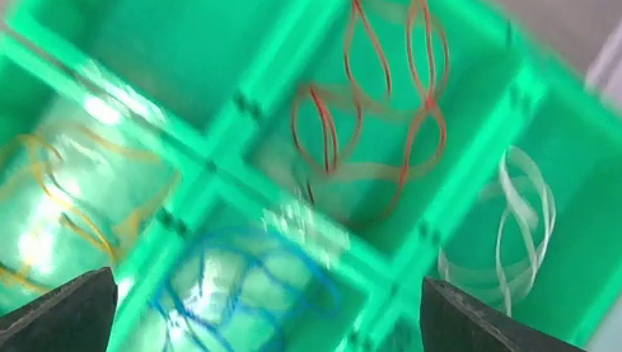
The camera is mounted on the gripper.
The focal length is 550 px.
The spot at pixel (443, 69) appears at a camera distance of 0.388m.
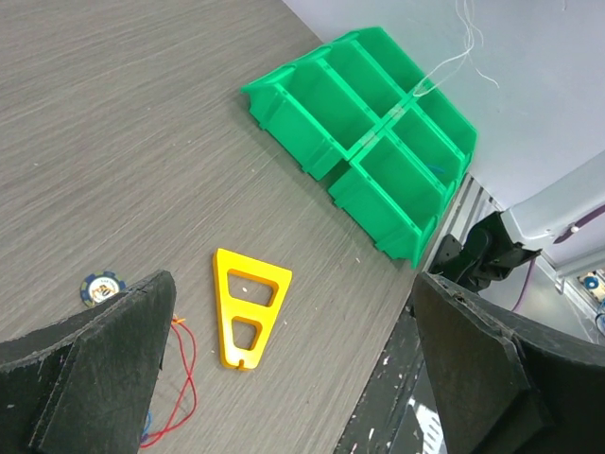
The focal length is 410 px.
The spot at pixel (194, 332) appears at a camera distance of 0.425m.
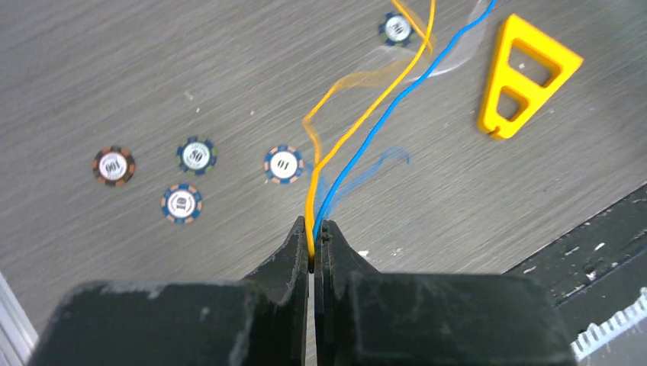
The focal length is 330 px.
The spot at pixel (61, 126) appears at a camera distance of 0.329m.
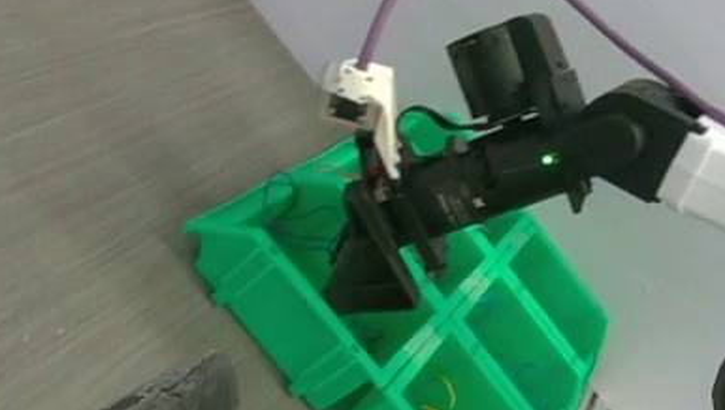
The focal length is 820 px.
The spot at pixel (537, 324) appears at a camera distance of 0.769m.
